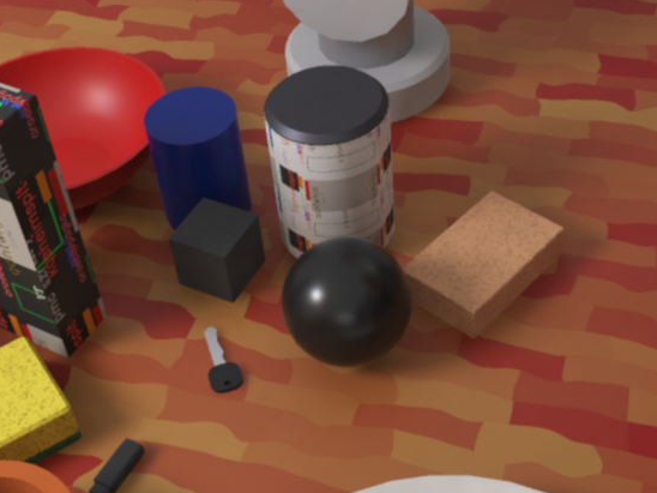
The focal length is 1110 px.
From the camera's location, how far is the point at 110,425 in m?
0.631

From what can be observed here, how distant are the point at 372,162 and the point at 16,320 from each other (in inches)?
9.27

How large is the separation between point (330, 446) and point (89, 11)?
1.632 ft

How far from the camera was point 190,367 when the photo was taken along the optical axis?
0.656m

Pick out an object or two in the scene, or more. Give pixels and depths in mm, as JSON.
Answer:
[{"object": "plug", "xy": [116, 469], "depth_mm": 598}, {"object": "block", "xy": [217, 250], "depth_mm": 667}]

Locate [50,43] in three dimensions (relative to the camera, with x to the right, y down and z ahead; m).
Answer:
(-0.228, -0.167, 0.911)

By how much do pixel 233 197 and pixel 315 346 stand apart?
0.150 meters

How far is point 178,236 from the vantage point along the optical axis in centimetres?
67.8

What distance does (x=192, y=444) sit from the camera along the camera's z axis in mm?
617

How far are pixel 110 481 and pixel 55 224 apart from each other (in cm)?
14.4

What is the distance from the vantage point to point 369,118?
635 millimetres

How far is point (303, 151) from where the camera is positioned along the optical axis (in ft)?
2.081

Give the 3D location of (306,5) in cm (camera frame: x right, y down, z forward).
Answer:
(-1.5, -16.3, 75.1)

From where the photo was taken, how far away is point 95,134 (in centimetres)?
81.3

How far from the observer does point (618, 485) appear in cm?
58.0
